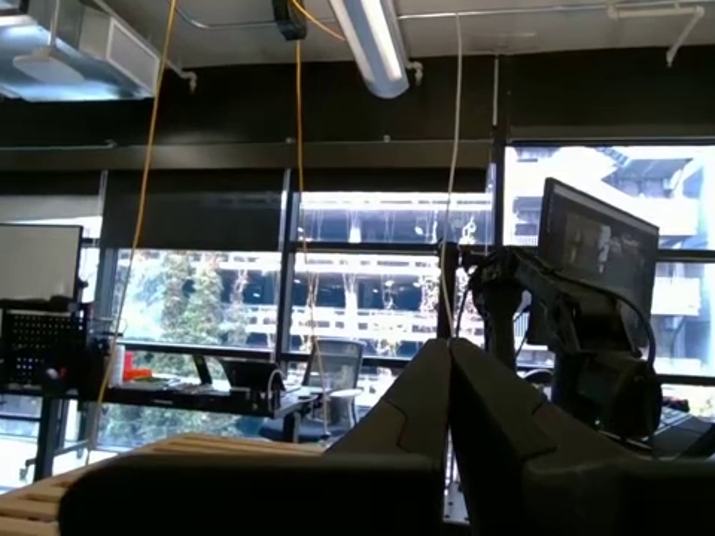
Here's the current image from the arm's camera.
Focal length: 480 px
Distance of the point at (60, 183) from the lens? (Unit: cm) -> 380.6 centimeters
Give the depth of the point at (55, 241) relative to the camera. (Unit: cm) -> 351.8 centimeters
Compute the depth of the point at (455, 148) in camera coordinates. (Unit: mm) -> 3263 millimeters
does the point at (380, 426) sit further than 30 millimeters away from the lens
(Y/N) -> Y
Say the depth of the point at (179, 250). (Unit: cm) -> 362.5 centimeters
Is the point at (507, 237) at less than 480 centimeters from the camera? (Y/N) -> Y
